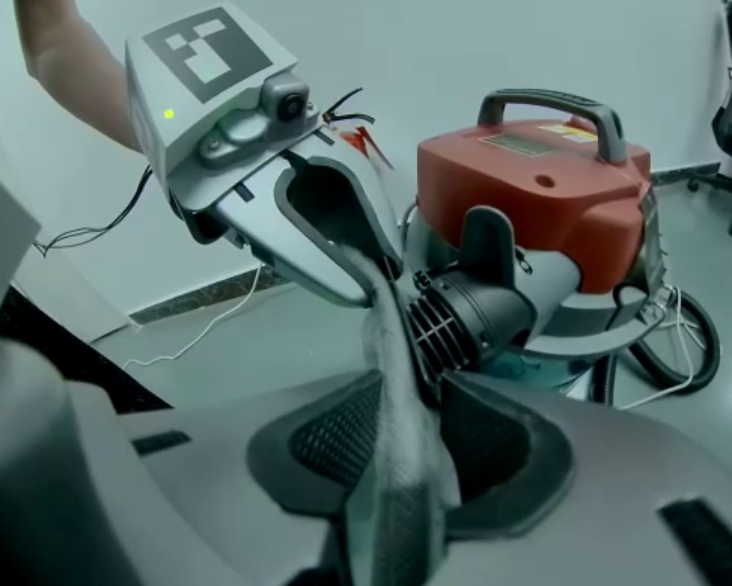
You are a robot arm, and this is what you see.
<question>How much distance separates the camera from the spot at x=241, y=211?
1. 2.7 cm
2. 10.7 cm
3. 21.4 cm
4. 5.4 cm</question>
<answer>2. 10.7 cm</answer>
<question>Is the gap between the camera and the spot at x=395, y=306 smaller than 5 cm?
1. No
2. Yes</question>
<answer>1. No</answer>
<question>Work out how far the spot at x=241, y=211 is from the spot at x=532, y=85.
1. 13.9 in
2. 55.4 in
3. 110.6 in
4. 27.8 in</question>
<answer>4. 27.8 in</answer>
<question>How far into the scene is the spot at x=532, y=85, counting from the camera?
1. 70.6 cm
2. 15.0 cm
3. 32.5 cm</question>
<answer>3. 32.5 cm</answer>
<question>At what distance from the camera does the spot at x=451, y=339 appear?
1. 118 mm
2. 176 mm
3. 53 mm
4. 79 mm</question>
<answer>1. 118 mm</answer>
